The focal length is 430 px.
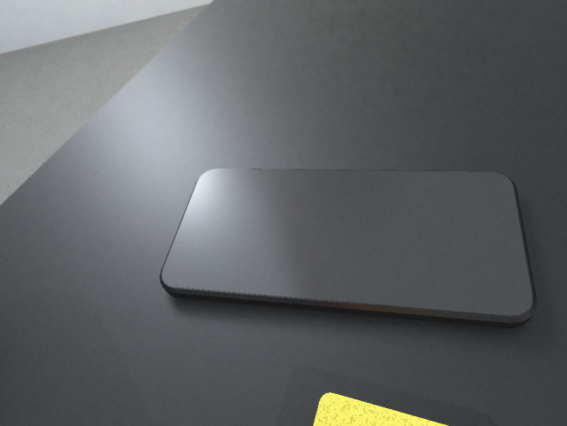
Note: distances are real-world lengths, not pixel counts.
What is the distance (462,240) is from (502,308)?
0.032 meters

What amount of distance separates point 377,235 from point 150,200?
0.414 ft

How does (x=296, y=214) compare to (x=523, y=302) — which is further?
(x=296, y=214)

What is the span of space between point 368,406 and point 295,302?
55 millimetres

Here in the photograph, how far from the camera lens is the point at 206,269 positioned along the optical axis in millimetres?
193

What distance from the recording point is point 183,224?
0.695ft

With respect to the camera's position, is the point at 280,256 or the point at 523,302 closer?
the point at 523,302

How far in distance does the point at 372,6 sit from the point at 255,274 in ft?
0.786

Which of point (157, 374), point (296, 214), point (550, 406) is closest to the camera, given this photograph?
point (550, 406)

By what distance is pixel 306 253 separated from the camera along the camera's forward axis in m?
0.189

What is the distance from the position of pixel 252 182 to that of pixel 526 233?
127 millimetres

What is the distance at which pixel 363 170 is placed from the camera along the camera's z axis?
0.697 feet

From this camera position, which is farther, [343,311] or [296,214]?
[296,214]

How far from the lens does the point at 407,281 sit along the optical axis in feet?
0.564

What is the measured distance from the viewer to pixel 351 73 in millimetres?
277

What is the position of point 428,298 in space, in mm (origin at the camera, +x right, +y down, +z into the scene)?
(56, 33, 166)

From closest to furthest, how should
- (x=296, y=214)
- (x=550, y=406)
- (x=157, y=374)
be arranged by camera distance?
(x=550, y=406) < (x=157, y=374) < (x=296, y=214)

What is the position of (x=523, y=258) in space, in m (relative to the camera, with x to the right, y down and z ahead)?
(0.094, 0.018, 0.169)

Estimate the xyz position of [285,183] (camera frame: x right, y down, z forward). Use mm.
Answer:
(1, -15, 216)

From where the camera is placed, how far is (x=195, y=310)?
190 millimetres

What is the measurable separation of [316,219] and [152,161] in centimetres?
11.5

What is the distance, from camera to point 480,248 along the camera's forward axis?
17.5cm

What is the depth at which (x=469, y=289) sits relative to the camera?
0.165m
